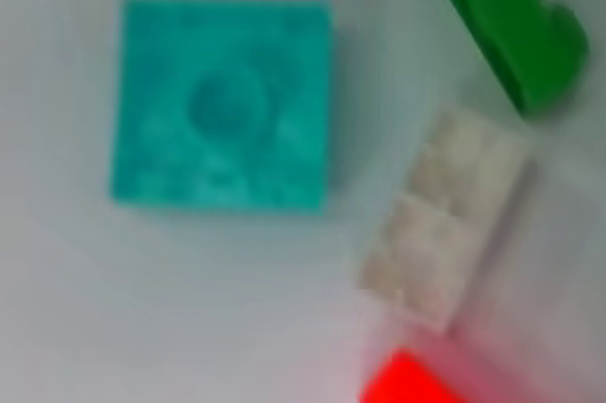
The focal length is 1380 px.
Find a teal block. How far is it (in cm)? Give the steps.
Position in the image: (224, 78)
Endpoints: (121, 101), (329, 108)
Apparent size = √((329 - 121)² + (108 - 101)²) = 208 px
True size ≈ 3.1 cm
Depth = focal length · true size / apparent size = 1380 · 3.1 / 208 = 20.6 cm
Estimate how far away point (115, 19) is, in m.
0.221
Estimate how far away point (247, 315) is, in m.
0.213
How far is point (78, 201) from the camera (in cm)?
21.5
